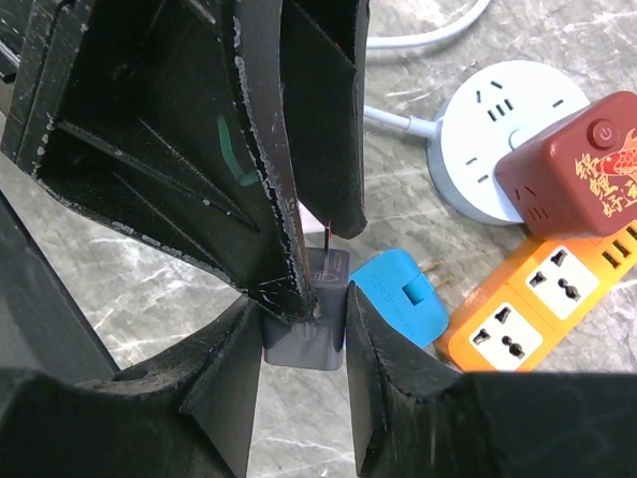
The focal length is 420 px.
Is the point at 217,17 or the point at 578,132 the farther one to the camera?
the point at 578,132

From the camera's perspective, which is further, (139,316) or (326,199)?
(139,316)

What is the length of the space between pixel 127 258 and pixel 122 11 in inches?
9.03

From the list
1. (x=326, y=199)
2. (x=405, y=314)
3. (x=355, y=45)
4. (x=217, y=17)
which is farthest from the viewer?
(x=405, y=314)

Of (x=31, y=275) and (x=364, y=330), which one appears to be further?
(x=31, y=275)

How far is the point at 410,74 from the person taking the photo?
0.940 ft

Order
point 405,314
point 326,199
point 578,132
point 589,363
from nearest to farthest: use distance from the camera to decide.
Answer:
point 326,199 → point 578,132 → point 405,314 → point 589,363

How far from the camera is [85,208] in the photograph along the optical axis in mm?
104

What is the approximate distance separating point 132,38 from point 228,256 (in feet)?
0.184

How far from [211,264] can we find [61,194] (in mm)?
40

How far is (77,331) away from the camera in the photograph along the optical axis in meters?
0.274

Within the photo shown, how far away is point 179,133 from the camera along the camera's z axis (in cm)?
9.7

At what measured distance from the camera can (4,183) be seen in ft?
0.905

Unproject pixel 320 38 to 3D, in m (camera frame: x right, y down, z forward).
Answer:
(0.001, -0.061, 0.128)

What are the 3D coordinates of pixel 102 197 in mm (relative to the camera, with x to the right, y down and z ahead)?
(-55, -11, 107)

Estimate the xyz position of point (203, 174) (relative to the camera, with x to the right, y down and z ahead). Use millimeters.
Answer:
(-28, -15, 101)

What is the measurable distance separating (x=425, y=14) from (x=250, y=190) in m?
0.253

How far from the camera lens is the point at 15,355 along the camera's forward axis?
0.270m

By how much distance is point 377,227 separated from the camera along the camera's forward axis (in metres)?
0.284

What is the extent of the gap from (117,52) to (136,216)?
42mm

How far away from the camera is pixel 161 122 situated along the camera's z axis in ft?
0.318

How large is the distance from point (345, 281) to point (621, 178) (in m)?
0.156

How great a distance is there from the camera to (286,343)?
98 mm
